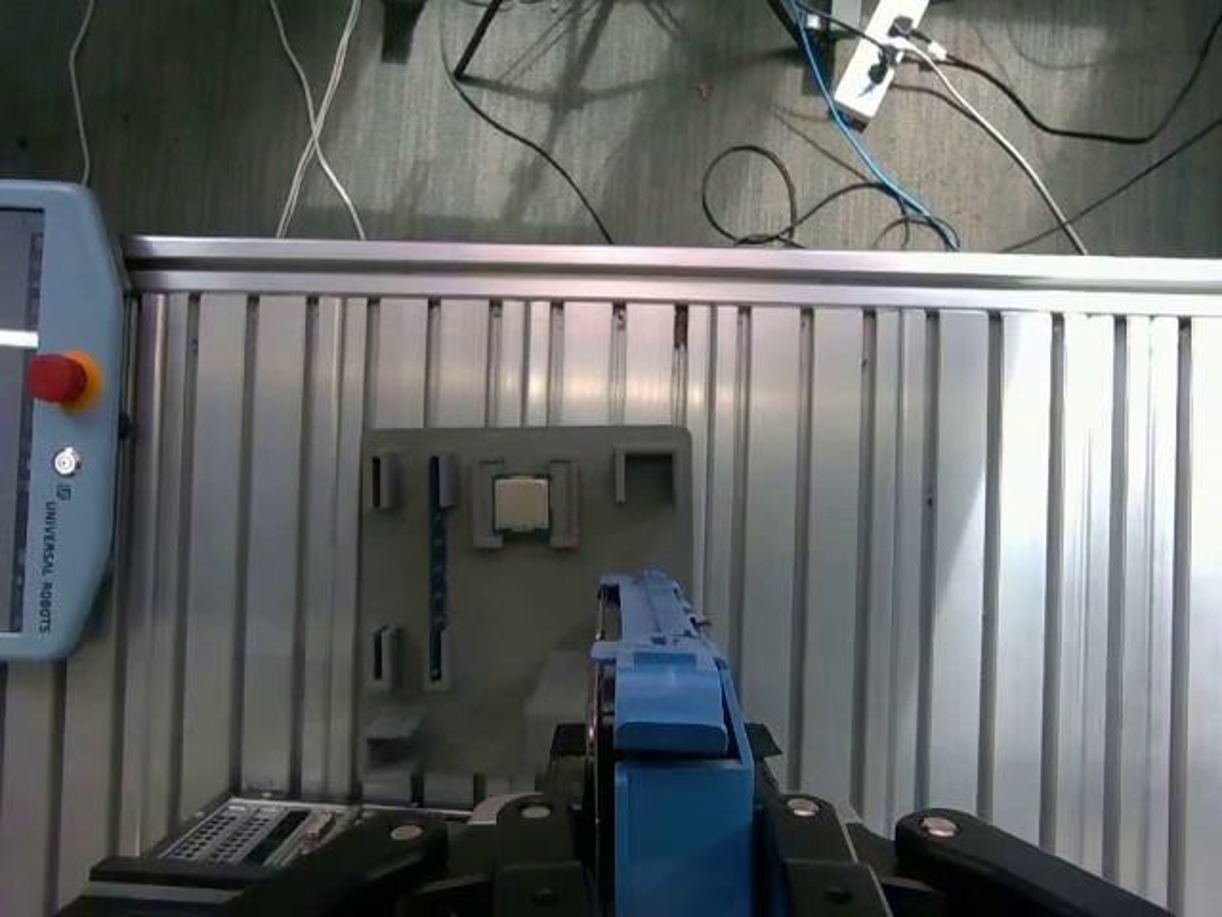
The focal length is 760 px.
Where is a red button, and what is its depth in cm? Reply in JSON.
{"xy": [58, 377], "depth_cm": 44.2}
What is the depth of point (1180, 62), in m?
1.33
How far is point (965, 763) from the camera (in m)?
0.47
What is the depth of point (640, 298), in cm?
48.9
